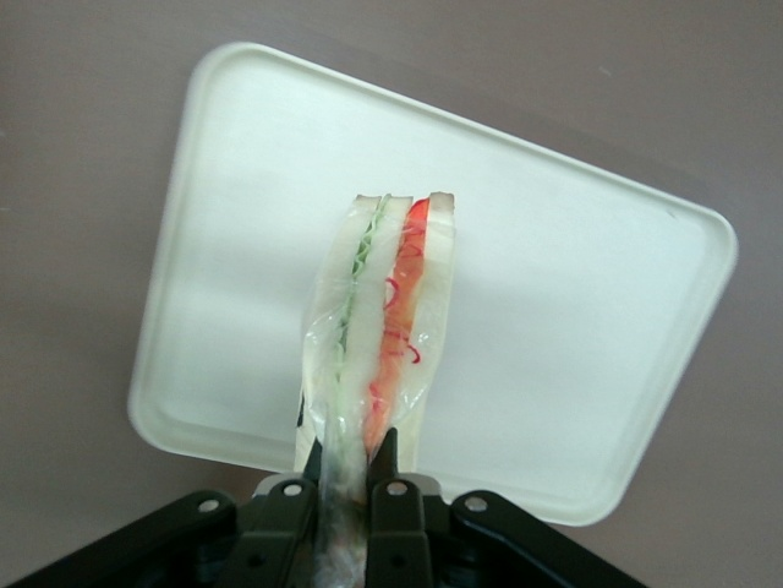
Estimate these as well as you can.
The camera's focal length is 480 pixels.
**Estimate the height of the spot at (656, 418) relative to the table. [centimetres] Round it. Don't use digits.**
zero centimetres

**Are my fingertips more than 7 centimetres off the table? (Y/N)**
Y

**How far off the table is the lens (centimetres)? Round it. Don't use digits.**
thirty-one centimetres

